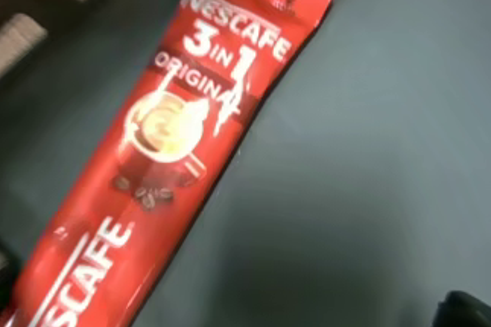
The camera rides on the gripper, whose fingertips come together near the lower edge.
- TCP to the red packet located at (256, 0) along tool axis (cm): 6.4
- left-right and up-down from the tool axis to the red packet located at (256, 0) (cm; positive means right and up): [1.4, 4.9]
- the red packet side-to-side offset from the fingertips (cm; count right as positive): 1.4
